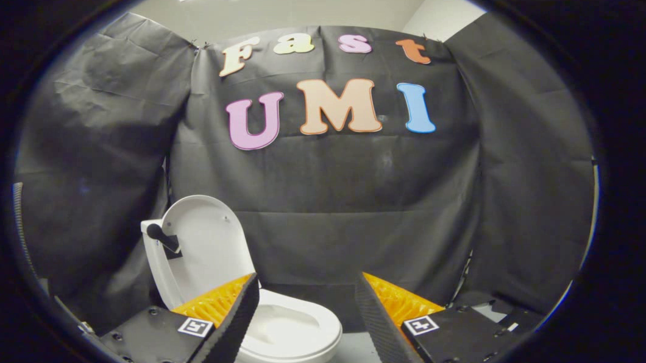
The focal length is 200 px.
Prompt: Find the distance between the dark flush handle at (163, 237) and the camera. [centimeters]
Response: Approx. 36.8 cm.

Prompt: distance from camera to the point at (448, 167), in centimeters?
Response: Approx. 79.8 cm.

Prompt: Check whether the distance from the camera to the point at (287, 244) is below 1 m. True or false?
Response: True.

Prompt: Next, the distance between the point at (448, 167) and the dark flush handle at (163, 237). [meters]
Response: Approx. 1.106 m.

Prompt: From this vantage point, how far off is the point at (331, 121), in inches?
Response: Approx. 31.4 in.

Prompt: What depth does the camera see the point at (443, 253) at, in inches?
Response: Approx. 30.2 in.

